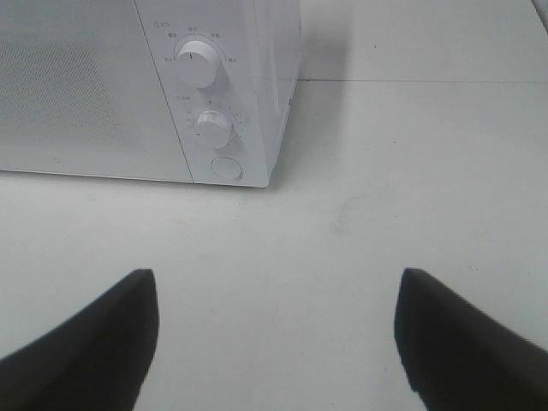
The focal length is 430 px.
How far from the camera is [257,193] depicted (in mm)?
516

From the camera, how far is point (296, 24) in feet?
1.989

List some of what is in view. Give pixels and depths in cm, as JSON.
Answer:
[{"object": "round button", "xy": [227, 167], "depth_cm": 48.5}]

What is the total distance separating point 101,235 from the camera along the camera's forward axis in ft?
1.619

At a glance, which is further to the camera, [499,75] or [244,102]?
[499,75]

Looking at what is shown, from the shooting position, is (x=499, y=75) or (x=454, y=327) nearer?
(x=454, y=327)

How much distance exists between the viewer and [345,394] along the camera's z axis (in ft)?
1.158

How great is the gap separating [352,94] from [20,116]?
432 mm

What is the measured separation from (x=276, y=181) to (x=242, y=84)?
6.28 inches

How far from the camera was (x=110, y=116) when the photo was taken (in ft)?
1.507

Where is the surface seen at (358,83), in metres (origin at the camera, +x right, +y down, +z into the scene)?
(0.128, -0.162, 0.653)

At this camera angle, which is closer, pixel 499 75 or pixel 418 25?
pixel 499 75

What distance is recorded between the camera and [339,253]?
0.447 m

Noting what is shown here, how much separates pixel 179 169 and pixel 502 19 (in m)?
0.616

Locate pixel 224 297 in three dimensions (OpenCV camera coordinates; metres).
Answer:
(-0.049, 0.107, 0.424)

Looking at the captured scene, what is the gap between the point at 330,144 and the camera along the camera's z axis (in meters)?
0.564

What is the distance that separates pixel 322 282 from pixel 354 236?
0.067 meters

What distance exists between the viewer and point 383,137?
564 mm
